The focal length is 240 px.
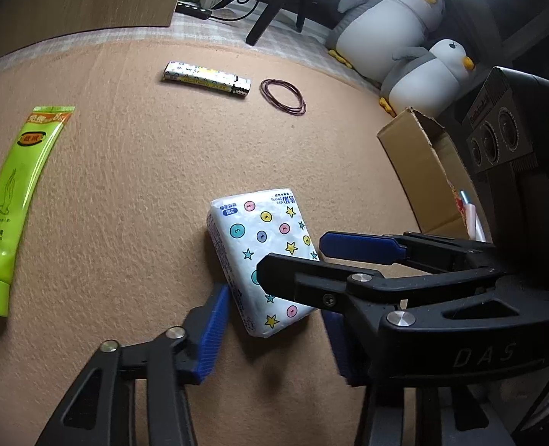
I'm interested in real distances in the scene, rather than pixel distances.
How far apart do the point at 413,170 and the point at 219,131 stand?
0.764 ft

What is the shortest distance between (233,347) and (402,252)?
0.120 meters

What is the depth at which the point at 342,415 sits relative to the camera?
132mm

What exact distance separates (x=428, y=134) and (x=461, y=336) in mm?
408

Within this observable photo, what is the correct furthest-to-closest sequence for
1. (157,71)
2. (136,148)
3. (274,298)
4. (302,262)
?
(157,71) > (136,148) > (274,298) > (302,262)

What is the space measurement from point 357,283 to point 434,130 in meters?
0.398

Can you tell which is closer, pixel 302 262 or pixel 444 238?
pixel 302 262

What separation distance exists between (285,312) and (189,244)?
6.8cm

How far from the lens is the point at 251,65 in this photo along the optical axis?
0.228 metres

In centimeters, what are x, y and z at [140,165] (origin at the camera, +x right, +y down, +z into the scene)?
(-8.8, -3.8, 13.5)

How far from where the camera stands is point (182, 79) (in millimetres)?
170

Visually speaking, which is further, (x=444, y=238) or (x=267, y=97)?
(x=267, y=97)

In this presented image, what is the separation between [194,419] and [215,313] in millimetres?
78

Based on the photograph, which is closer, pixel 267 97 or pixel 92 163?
pixel 92 163

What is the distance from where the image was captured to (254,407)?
0.112 meters

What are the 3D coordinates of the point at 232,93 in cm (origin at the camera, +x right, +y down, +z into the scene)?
(-4.0, -12.1, 19.5)

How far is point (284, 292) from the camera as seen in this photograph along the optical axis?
0.326ft

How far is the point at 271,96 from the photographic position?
214 mm

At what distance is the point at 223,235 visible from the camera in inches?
4.70

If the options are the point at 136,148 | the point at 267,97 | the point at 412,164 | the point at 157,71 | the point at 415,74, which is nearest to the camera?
the point at 136,148

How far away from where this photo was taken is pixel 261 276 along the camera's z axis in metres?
0.105

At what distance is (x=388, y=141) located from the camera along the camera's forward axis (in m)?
0.280

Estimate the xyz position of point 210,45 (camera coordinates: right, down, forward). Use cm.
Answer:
(-7.5, -20.7, 21.0)
